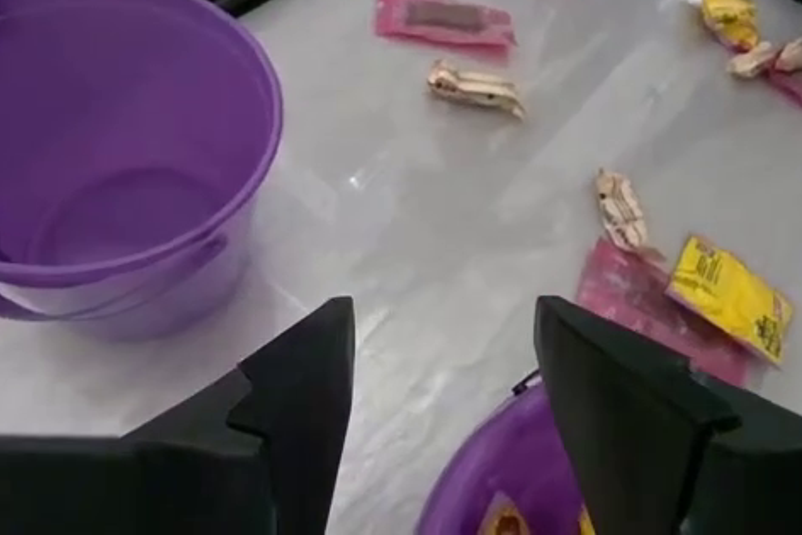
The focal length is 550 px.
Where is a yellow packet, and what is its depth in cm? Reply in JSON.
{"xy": [717, 287], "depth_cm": 34.9}
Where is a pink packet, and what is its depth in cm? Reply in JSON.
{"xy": [622, 282], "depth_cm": 34.7}
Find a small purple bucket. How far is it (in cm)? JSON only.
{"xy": [510, 461], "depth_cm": 15.6}
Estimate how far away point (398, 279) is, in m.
0.322
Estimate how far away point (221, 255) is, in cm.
20.0
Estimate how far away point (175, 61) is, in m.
0.263
